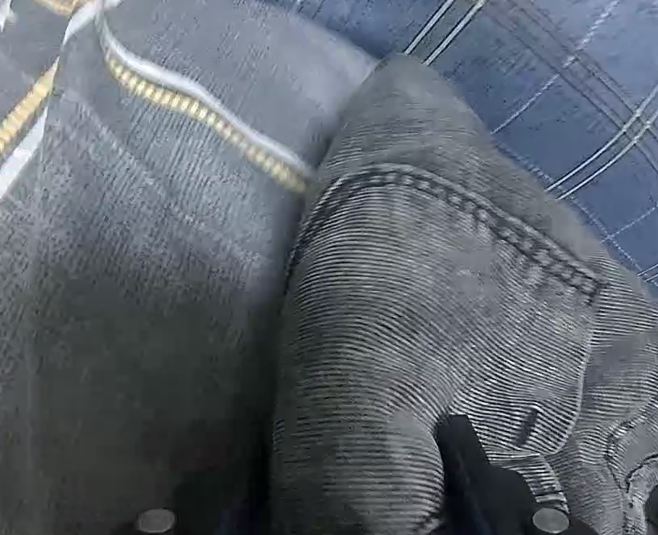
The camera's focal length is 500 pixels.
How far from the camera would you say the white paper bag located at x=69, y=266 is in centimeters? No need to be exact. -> This image doesn't seem to have a white paper bag in it.
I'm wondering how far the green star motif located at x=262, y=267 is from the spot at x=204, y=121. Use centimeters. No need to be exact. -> There isn't a green star motif in this view.
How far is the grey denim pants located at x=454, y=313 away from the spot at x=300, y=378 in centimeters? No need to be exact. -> 4 centimeters
